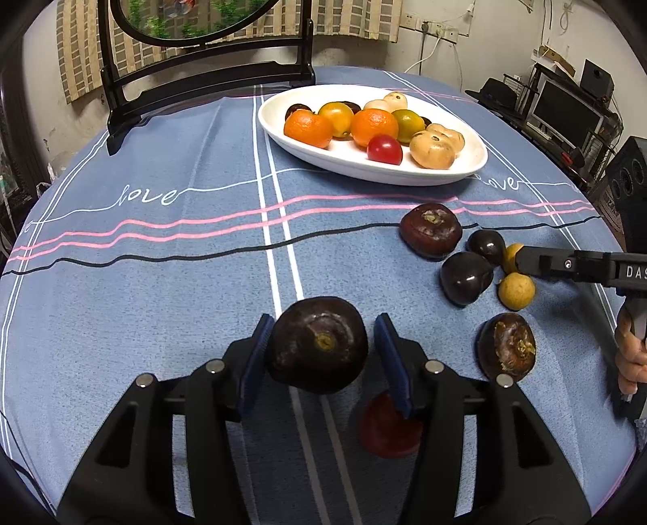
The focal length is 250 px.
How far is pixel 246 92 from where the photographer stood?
369 mm

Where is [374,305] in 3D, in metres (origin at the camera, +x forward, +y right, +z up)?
(0.133, 0.028, -0.027)

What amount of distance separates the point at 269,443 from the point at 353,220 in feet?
0.476

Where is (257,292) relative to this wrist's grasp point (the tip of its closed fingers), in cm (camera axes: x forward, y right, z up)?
(0.4, -3.7, 1.5)

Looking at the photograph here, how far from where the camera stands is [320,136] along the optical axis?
0.198 meters

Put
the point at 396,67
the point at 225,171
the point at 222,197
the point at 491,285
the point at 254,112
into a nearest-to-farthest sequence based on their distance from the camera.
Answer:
1. the point at 491,285
2. the point at 222,197
3. the point at 225,171
4. the point at 254,112
5. the point at 396,67

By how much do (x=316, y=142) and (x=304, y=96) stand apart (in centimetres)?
14.3

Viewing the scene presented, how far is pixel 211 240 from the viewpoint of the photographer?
154 millimetres

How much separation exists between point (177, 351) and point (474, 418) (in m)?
0.158

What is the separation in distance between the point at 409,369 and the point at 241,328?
0.085 meters

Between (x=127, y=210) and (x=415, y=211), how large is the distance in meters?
0.234

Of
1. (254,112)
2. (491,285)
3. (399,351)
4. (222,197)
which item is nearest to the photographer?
(399,351)

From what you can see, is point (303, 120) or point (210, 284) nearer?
point (210, 284)

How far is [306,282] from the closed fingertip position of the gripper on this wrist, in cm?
2.4

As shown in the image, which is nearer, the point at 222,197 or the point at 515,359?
the point at 515,359

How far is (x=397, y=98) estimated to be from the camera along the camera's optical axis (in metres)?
0.273

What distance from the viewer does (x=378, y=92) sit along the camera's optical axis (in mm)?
307

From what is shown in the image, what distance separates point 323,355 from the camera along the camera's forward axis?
95mm

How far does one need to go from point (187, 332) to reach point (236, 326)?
2.8 cm

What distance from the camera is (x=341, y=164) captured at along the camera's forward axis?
0.552 ft

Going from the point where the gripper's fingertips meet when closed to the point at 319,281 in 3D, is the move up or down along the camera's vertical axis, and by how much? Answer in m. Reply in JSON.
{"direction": "up", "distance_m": 0.020}

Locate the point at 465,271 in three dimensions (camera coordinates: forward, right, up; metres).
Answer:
(0.125, 0.081, -0.009)

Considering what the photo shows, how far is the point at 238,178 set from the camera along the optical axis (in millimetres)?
196

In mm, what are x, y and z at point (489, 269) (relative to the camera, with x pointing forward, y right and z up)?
(125, 99, -8)

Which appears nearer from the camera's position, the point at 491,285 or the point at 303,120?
the point at 491,285

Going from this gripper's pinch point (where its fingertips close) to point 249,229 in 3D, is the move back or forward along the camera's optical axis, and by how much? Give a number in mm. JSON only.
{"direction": "forward", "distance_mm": 31}

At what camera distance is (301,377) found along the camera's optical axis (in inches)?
3.69
